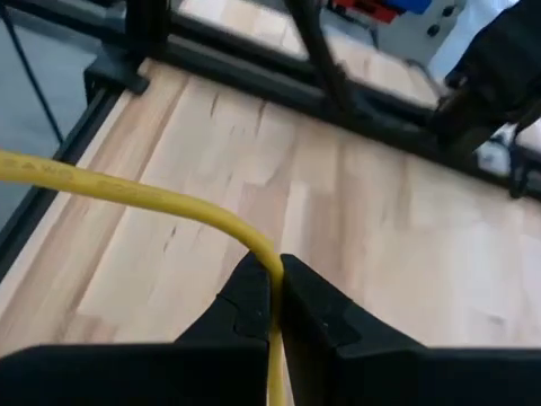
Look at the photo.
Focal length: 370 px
Question: Is the surface at 178,80 nearer to the camera than the surface at 9,329, or the other way round?
(A) the surface at 9,329 (B) the surface at 178,80
Answer: A

Question: From the camera, how far is the surface at 171,285?
(A) 26.7 centimetres (B) 55.0 centimetres
Answer: A

Question: Out of the surface at 374,377 and the surface at 296,276, which one is the farther away?
(A) the surface at 374,377 (B) the surface at 296,276
Answer: B

